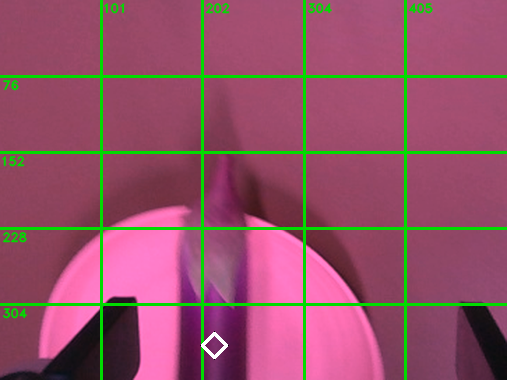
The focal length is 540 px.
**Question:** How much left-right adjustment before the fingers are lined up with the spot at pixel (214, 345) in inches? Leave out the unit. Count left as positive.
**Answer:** +1.8

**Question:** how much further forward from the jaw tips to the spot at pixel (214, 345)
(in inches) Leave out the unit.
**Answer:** 3.6

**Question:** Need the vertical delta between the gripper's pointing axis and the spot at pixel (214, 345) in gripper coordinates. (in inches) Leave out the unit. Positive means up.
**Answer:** -2.0

